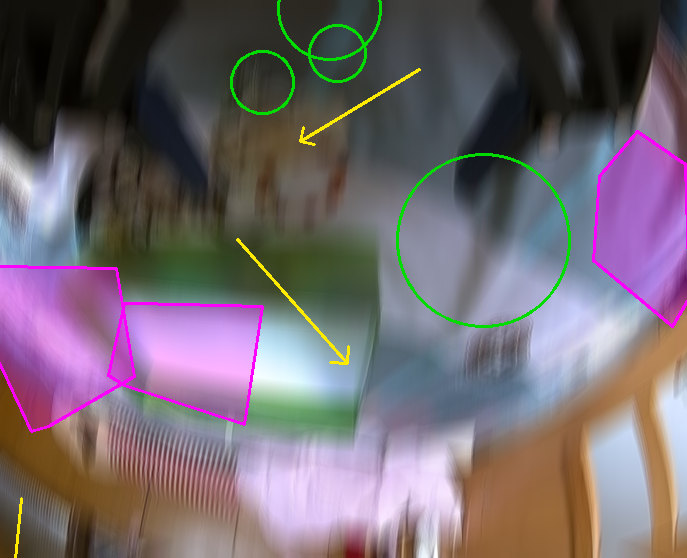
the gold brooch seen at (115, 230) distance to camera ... 21 centimeters.
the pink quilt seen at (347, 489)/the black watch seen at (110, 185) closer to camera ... The black watch.
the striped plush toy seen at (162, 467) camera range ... 73 centimeters.
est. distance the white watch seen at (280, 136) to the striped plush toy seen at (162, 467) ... 109 centimeters.
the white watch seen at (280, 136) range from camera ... 12 centimeters.
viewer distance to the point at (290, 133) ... 12 centimeters.
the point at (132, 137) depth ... 6 centimeters.
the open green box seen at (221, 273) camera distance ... 19 centimeters.
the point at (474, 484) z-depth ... 50 centimeters.
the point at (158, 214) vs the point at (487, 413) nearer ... The point at (158, 214).
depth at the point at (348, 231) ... 21 centimeters.
